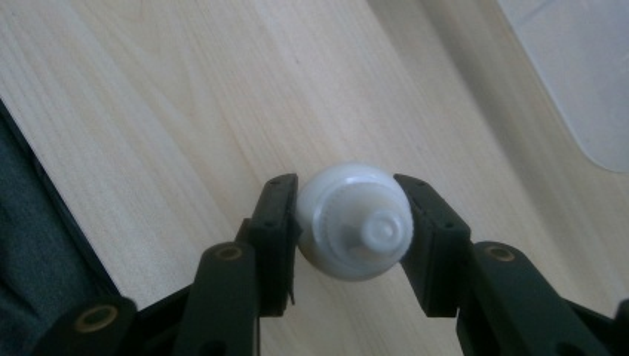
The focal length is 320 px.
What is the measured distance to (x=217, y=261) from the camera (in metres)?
0.067

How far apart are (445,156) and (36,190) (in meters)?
0.258

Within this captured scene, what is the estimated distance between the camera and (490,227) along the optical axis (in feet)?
0.495

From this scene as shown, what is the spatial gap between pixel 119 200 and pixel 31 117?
0.048 m

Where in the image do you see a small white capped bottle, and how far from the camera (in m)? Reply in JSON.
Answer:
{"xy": [355, 221], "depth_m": 0.073}

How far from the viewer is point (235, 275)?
6.3cm

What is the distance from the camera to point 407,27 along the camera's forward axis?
0.149 metres

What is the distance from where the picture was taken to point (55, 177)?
0.130 m

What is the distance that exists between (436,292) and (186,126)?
0.372ft

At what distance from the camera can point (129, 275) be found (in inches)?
5.20

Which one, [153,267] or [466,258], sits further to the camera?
[153,267]

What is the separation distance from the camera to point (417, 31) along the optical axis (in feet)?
0.490

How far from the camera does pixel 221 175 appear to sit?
0.137 meters

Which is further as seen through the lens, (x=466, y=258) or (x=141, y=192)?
(x=141, y=192)

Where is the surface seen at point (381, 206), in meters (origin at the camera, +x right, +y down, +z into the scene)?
(0.015, 0.007, 0.073)

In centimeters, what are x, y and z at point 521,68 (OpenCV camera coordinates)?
(10.0, -5.3, 15.5)

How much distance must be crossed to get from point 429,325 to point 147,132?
5.91 inches
